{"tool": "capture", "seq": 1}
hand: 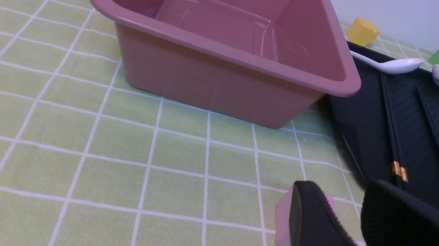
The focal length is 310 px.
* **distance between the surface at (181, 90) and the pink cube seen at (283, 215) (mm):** 142
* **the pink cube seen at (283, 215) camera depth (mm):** 240
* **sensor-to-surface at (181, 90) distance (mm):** 288
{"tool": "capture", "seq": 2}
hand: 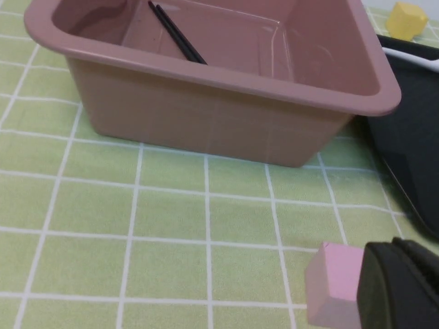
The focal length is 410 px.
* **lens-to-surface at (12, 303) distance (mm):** 210
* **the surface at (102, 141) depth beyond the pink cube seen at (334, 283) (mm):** 84
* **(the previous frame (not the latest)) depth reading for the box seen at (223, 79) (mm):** 264
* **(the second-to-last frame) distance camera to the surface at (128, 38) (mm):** 240
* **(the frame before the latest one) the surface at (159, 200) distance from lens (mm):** 230
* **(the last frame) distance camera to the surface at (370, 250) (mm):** 109
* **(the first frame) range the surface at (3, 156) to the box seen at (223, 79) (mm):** 171
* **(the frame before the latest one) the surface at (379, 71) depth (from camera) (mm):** 497
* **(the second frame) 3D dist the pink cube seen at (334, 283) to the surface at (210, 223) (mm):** 88
